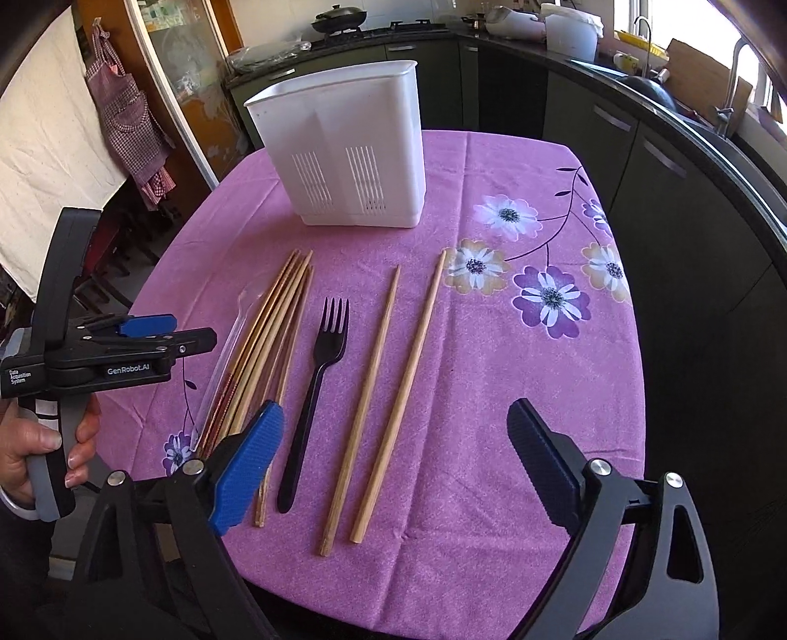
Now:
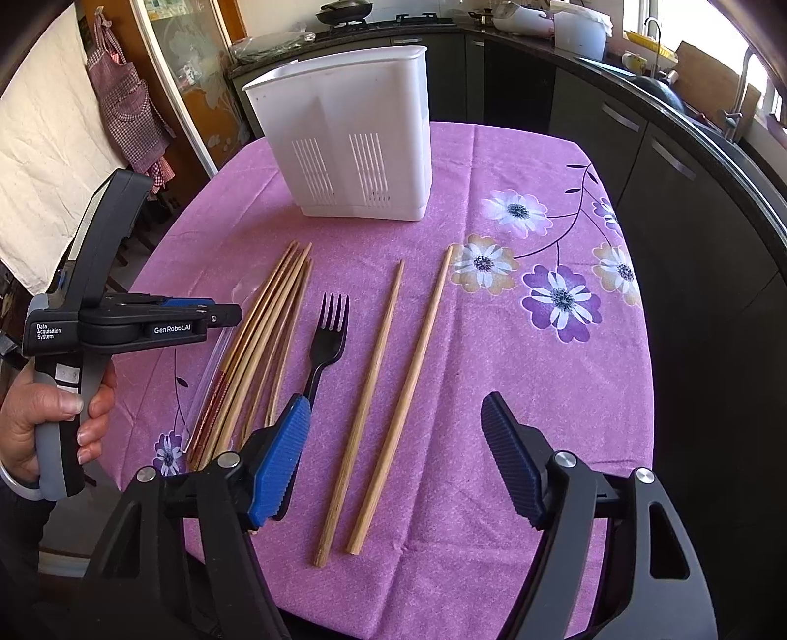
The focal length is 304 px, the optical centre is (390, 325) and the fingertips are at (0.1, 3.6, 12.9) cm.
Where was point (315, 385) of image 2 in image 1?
[318, 384]
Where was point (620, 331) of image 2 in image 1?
[609, 326]
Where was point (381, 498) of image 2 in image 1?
[382, 489]
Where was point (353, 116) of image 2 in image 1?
[349, 130]
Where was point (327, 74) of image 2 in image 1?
[323, 91]
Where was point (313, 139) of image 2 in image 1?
[312, 152]
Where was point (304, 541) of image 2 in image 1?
[308, 532]
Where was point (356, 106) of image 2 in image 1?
[351, 121]
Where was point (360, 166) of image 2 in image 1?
[357, 177]
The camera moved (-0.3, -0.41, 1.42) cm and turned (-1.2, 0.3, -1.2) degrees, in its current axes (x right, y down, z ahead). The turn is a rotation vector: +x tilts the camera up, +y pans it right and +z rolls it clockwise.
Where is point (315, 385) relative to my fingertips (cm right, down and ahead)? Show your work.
Same point in image 1: (318, 384)
Lens distortion: small
Without the rotation = (318, 384) rotated by (1.2, -0.3, 1.2) degrees = (315, 376)
Shift in y = 376 - 385 = -9 px, too small to triangulate
Estimated depth ≈ 20.3 cm
Right of the camera ≈ -5.2 cm
Down from the camera ≈ 4.2 cm
From the fingertips = (right, down, depth) - fingertips = (-5.2, 4.2, 20.3) - (0.1, 3.6, 12.9) = (-5.3, 0.6, 7.4) cm
Would closing now pinch that exact spot? no
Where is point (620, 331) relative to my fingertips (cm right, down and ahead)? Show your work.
Same point in image 1: (609, 326)
Lens distortion: too large to triangulate
Estimated depth ≈ 19.2 cm
Right of the camera ≈ 18.4 cm
Down from the camera ≈ 0.5 cm
From the fingertips = (right, down, depth) - fingertips = (18.4, 0.5, 19.2) - (0.1, 3.6, 12.9) = (18.3, -3.1, 6.3) cm
Would closing now pinch that exact spot? no
